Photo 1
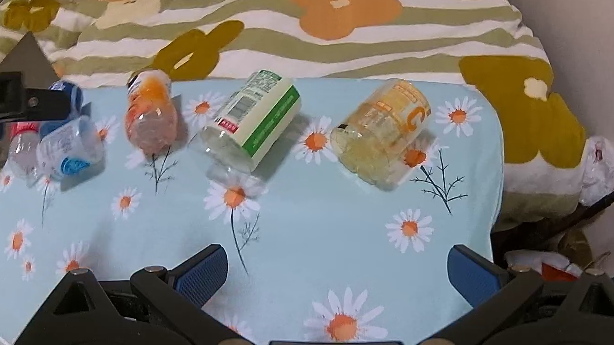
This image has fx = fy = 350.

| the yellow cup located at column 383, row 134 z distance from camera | 10.7 inches |
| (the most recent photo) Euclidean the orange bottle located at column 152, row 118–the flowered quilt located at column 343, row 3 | 24.0 inches |
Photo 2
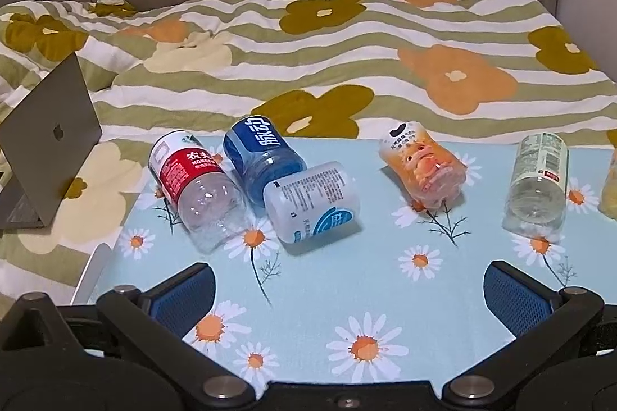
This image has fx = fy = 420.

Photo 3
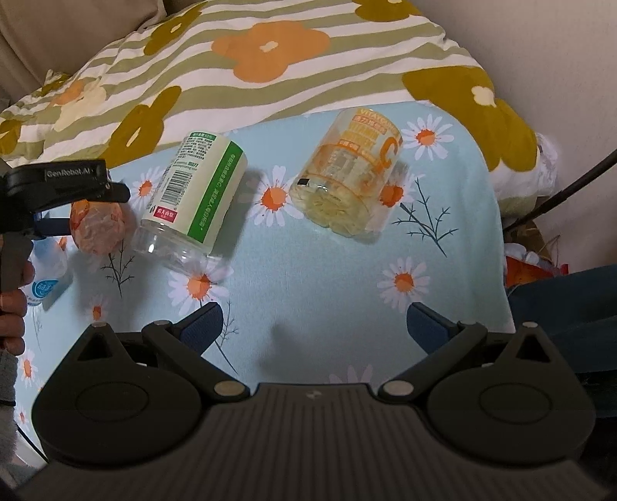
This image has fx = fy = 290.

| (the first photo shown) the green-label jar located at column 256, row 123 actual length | 3.9 inches |
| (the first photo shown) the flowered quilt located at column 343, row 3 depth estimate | 30.0 inches |
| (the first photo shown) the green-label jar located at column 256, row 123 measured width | 2.2 inches |
